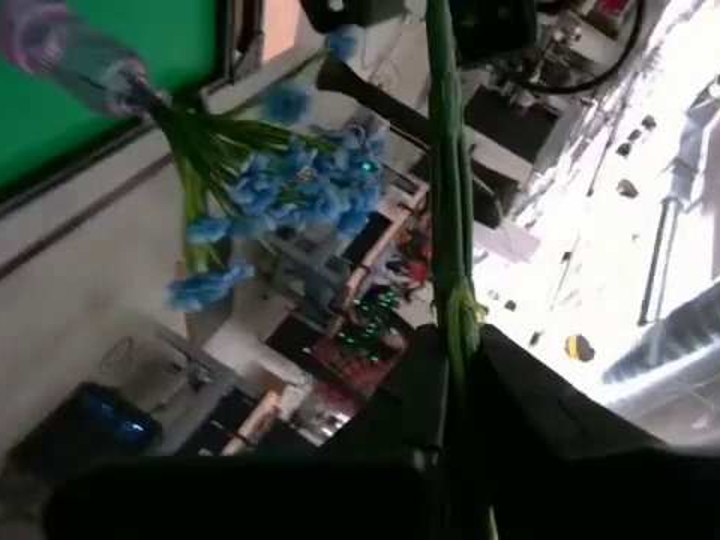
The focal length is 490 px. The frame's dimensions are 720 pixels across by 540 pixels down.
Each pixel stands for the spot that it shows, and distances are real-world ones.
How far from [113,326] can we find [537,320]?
3715mm

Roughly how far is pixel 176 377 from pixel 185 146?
3.209 metres

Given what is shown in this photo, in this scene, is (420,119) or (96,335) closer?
(96,335)

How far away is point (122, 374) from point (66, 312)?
2.865ft

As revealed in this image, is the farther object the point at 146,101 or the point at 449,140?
the point at 146,101

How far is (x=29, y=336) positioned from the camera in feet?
6.684

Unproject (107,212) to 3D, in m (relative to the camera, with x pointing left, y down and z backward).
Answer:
(1.014, -0.234, -2.044)

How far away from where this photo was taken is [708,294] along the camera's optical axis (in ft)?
8.931

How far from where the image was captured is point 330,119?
3.612m

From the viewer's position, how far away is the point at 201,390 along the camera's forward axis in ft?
10.241

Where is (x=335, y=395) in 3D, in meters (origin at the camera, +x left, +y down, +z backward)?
(0.207, 1.109, -4.341)

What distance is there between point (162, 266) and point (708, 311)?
309.5 centimetres

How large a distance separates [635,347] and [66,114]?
11.607ft

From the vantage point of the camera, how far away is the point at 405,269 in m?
4.086

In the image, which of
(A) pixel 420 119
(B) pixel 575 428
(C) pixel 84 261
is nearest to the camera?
(B) pixel 575 428

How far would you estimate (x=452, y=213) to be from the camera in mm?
90

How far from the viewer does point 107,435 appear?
2515mm

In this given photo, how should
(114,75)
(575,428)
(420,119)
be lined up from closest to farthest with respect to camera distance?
(575,428), (114,75), (420,119)

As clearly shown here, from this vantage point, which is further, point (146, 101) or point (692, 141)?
point (692, 141)

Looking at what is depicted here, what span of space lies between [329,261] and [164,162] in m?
1.630

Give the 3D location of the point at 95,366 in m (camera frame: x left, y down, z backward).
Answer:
(1.358, 0.500, -2.618)

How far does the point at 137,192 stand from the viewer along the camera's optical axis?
214.0 cm

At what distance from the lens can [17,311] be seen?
1.898 m
